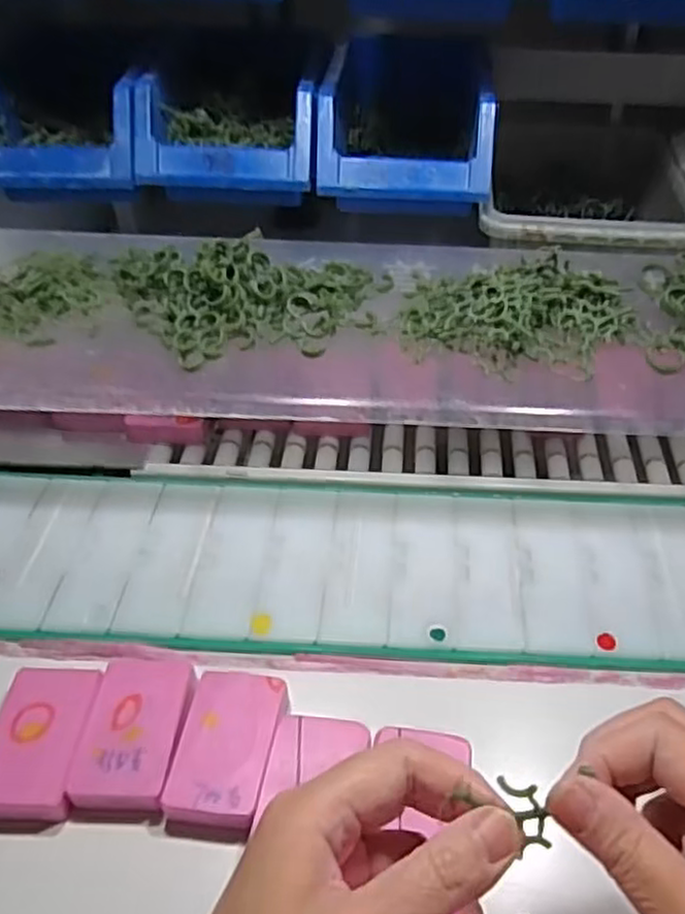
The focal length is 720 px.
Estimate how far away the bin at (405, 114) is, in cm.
55.7
